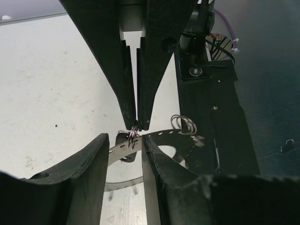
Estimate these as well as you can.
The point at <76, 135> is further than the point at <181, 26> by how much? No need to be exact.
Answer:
37 cm
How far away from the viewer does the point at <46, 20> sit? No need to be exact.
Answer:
69 cm
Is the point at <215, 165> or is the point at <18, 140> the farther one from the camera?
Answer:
the point at <18, 140>
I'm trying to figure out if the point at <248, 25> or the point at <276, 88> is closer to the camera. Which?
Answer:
the point at <276, 88>
